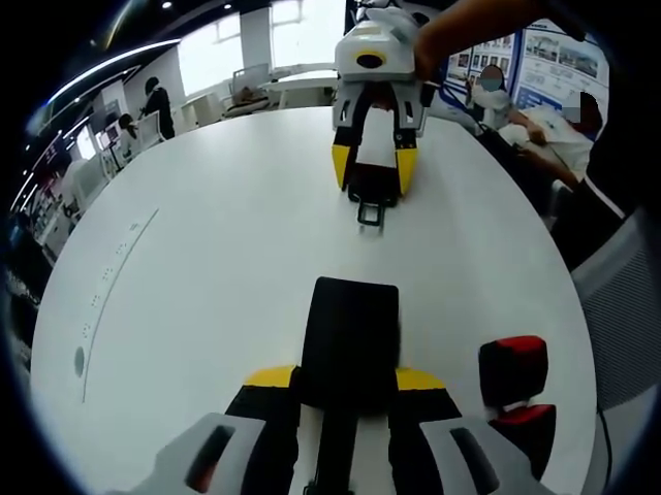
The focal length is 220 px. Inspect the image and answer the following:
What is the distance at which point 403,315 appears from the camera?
0.478 ft

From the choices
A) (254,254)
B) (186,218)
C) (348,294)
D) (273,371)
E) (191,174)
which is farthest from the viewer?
(191,174)

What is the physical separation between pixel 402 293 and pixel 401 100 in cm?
19.2

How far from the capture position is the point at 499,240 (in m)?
0.188

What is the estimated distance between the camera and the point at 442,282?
0.528 ft

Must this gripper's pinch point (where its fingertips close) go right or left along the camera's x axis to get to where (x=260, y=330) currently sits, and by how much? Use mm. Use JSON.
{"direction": "left", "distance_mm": 59}

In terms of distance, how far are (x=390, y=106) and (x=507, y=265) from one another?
22.3cm

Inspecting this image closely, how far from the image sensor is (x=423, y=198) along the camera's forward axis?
0.224m

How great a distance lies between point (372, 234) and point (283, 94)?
194.4cm

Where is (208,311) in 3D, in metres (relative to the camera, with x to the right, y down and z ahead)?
(-0.104, 0.037, 0.146)

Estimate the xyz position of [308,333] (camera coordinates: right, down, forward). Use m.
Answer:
(-0.016, 0.034, 0.105)

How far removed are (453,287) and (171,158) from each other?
1.993 feet

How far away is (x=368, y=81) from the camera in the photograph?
6.75 inches

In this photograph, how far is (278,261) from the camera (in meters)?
0.174

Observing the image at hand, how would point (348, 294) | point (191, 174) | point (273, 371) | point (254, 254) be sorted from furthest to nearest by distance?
point (191, 174) > point (254, 254) > point (348, 294) > point (273, 371)

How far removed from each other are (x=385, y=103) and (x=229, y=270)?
252 mm

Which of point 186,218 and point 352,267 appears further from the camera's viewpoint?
point 186,218

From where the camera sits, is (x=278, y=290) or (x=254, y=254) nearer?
(x=278, y=290)

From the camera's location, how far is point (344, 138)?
0.204m

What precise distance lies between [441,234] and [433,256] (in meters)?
0.031

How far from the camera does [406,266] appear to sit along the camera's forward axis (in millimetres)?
170

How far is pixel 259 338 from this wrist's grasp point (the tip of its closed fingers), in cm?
6.3

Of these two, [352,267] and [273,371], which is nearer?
[273,371]

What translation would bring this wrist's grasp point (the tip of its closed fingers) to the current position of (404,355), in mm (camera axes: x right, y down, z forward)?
(37, 0, 13)

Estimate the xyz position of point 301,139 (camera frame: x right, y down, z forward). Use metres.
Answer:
(-0.069, -0.216, 0.327)

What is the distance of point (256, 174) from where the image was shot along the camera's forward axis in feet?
0.850

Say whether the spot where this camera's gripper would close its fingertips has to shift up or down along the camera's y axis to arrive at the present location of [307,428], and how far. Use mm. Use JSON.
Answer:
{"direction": "down", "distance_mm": 38}
